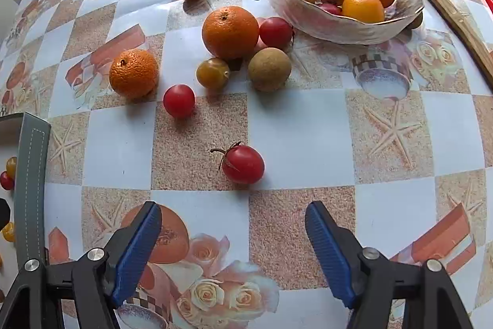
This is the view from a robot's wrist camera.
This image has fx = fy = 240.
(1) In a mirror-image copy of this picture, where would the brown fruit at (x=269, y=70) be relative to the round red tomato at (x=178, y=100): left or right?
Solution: Left.
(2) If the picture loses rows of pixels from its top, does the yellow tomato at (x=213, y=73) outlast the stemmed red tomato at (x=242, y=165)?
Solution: No.
